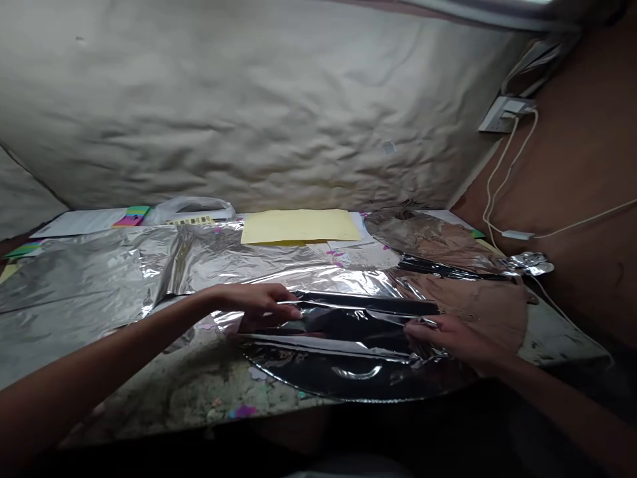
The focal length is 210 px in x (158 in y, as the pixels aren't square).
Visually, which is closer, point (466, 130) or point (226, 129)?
point (226, 129)

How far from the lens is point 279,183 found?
594 millimetres

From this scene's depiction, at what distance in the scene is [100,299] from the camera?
0.381 m

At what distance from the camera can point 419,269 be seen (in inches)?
19.84

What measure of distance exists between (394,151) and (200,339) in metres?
0.688

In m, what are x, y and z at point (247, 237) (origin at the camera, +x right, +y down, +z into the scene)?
(-0.188, -0.006, 0.552)

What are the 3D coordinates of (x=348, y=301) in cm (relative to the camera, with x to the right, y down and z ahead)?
(5.7, 15.8, 39.5)

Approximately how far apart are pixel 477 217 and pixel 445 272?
315 mm

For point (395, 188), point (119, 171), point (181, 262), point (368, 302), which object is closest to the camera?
point (368, 302)

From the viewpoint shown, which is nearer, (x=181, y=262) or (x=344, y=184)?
(x=181, y=262)

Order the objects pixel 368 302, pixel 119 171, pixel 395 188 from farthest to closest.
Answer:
pixel 395 188 > pixel 119 171 > pixel 368 302

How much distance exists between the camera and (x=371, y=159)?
22.23 inches

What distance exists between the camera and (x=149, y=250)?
47.9 centimetres

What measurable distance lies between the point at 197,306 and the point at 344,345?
0.728ft

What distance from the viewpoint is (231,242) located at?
0.546m

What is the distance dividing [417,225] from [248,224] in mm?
554

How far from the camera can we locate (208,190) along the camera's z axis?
58.8cm

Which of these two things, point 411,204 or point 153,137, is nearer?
point 153,137

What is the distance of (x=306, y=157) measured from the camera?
539 mm

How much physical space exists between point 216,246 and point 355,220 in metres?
0.401

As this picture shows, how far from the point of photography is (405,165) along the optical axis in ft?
1.940

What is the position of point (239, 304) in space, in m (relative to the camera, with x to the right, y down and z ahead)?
(-0.110, 0.121, 0.290)

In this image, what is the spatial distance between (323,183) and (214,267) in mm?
412
